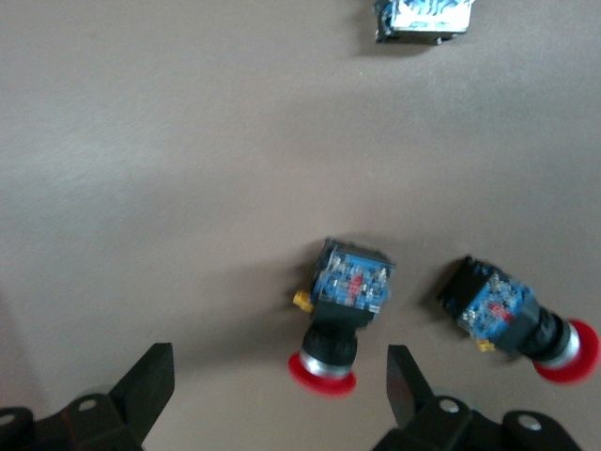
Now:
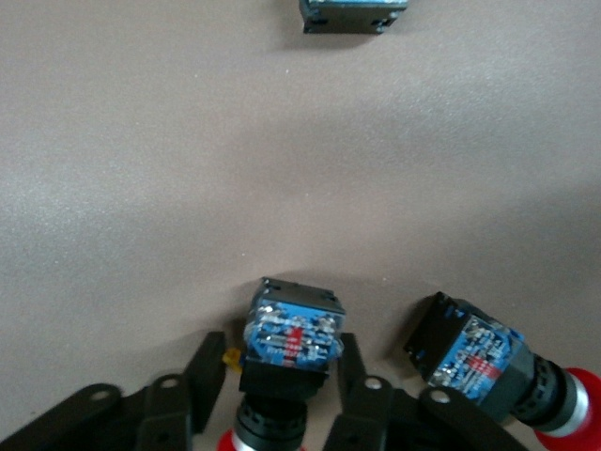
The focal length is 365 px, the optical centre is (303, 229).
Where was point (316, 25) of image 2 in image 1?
[390, 39]
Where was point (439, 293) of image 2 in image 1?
[468, 256]
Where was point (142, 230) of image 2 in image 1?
[239, 197]
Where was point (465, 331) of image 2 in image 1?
[488, 282]
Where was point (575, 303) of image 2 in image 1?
[577, 269]
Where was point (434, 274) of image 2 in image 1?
[465, 240]
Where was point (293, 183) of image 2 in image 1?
[359, 164]
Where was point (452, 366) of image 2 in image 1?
[476, 309]
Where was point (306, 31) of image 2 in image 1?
[379, 41]
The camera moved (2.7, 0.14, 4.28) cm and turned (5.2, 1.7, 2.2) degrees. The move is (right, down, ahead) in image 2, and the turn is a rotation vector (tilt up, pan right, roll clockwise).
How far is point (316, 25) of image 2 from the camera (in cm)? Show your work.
Match in image 1: (390, 39)
Lens distortion: small
Without the rotation = (390, 39) rotated by (-5.2, -1.7, -2.2) degrees = (369, 78)
Disparity in x = 369 - 316 = 53 px
Pixels from centre = 369 - 303 = 66 px
Depth = (focal length · move right - pixels from centre · move ahead) / disparity = (365 · 2.7 - 66 · 4.28) / 53 = (985.5 - 282.48) / 53 = 703.02 / 53 = 13.3 cm
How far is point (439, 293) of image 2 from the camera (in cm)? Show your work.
Match in image 1: (468, 256)
Lens distortion: small
Without the rotation = (468, 256) rotated by (-5.2, -1.7, -2.2) degrees = (458, 283)
Disparity in x = 458 - 439 = 19 px
Pixels from centre = 458 - 303 = 155 px
Depth = (focal length · move right - pixels from centre · move ahead) / disparity = (365 · 2.7 - 155 · 4.28) / 19 = (985.5 - 663.4) / 19 = 322.1 / 19 = 17.0 cm
